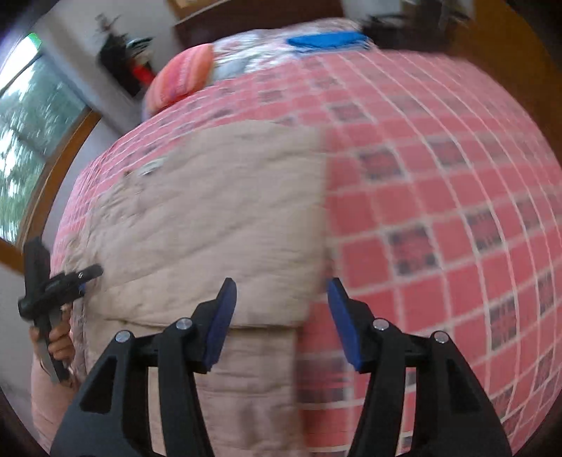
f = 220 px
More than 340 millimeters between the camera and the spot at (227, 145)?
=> No
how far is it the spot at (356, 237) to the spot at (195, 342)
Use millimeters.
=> 143 millimeters
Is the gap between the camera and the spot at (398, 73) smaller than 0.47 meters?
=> Yes
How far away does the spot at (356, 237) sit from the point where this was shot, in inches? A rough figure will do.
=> 7 inches
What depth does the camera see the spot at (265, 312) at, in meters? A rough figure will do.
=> 0.17 meters
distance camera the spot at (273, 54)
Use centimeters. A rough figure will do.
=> 106 centimeters
